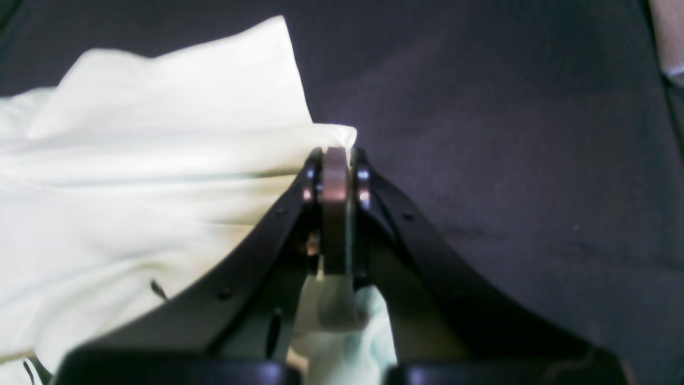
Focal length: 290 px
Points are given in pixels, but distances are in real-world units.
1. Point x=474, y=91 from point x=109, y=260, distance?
Around 0.223 meters, point to point.
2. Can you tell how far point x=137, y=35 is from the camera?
0.177 meters, roughly.
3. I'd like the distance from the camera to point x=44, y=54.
I'd say 0.176 meters.
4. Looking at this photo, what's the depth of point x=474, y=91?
The depth is 0.179 meters.
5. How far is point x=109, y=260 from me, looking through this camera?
0.148 meters or so.
